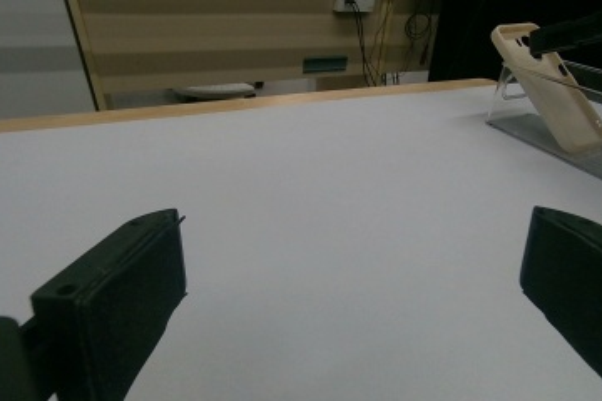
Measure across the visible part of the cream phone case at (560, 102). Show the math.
Actual size ≈ 17.1 cm
Endpoints: (509, 25), (590, 147)
Size in the image = √((590 - 509)² + (147 - 25)²) = 146 px
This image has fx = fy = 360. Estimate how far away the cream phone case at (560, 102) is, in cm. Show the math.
Depth = focal length · actual size / size in the image = 360 · 17.1 / 146 = 42.2 cm
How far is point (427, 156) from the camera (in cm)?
36.5
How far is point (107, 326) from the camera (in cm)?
6.1
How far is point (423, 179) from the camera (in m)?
0.324
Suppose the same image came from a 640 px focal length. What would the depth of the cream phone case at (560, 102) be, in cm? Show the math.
Depth = focal length · actual size / size in the image = 640 · 17.1 / 146 = 75.0 cm
